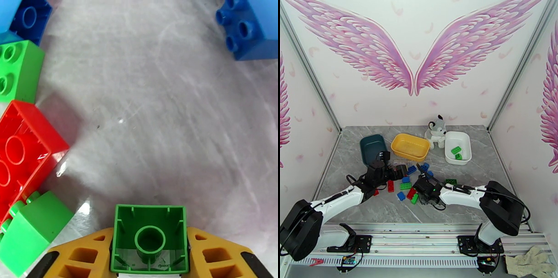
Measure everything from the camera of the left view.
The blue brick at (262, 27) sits 5.5 centimetres from the camera.
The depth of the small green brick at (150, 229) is 7.4 centimetres.
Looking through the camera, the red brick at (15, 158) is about 7.3 centimetres away.
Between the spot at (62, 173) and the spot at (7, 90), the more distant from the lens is the spot at (62, 173).
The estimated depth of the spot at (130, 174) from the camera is 9.2 centimetres.
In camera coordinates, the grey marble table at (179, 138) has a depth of 9.0 centimetres.
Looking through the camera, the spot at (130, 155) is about 9.1 centimetres away.
